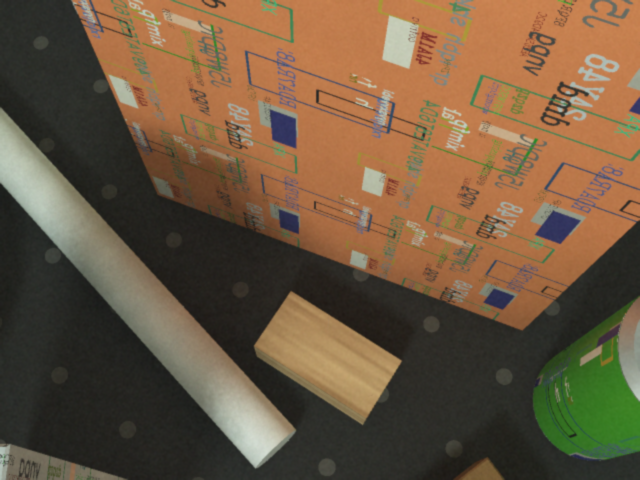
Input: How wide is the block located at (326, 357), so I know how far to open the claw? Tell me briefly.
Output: Around 1.3 inches, I'd say.
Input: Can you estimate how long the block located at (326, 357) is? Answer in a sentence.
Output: That's around 2.4 inches.
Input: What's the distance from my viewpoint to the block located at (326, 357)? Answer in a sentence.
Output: The depth is 16.5 inches.
